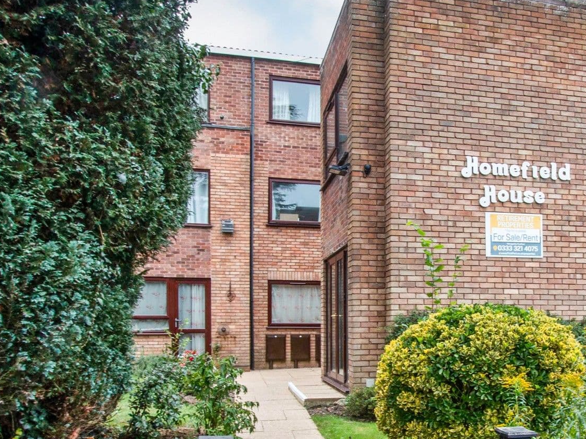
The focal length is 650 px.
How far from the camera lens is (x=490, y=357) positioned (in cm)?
449

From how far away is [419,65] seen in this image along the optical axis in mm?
8823

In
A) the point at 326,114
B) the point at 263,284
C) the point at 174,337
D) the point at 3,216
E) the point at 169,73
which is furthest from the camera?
the point at 263,284

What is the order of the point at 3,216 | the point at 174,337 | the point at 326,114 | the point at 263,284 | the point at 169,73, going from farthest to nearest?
the point at 263,284
the point at 326,114
the point at 174,337
the point at 169,73
the point at 3,216

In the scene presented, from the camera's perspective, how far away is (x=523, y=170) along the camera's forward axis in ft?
28.9

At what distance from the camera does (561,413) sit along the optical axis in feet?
13.1

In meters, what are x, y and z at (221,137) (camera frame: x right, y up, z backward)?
(-1.62, 1.94, -16.45)

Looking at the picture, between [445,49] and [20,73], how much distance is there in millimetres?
5638

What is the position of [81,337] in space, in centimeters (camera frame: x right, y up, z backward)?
(-151, -88, -508)

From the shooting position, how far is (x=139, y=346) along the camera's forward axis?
15605mm

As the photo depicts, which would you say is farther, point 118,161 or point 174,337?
point 174,337

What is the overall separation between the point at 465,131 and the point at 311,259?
7988mm

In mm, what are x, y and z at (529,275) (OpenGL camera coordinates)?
(3298, -768, -8618)

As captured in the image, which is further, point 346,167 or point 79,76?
point 346,167

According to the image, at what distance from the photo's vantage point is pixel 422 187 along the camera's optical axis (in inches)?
340

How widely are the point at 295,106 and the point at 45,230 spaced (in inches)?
489

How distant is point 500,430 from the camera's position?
234 cm

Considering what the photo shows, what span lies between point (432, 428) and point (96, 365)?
275cm

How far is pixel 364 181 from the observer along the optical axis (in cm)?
895

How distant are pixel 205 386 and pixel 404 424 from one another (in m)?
1.93

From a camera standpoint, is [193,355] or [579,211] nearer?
[193,355]

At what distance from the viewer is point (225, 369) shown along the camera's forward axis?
19.3 ft

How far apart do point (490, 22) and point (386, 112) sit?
1.98 meters
